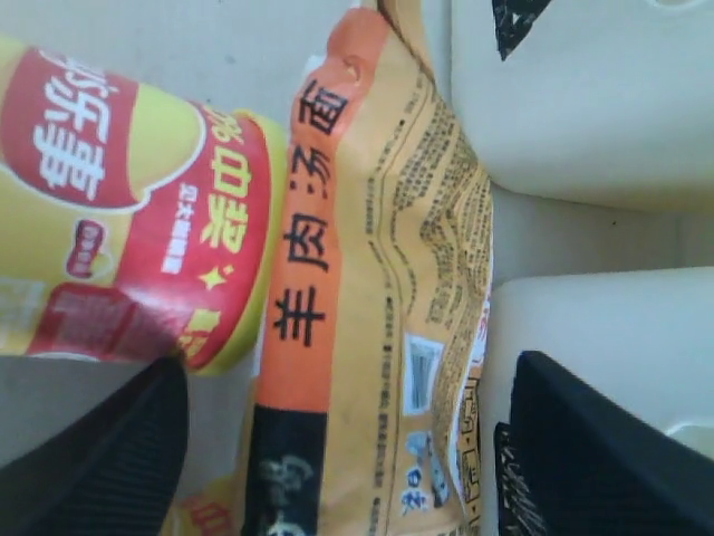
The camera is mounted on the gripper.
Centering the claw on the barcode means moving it 14 mm to the right and 2 mm down.
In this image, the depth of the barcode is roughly 121 mm.
